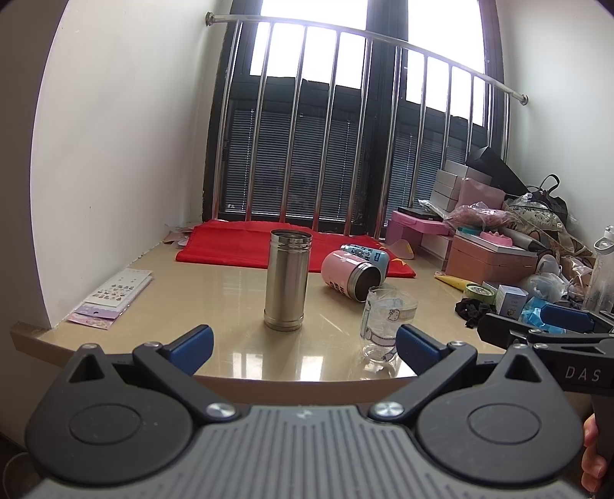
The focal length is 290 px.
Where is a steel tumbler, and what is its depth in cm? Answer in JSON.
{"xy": [286, 278], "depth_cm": 41.8}
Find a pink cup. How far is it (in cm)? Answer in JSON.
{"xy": [347, 275], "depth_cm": 55.3}
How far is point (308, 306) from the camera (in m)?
0.53
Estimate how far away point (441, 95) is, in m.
1.04
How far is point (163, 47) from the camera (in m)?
0.55
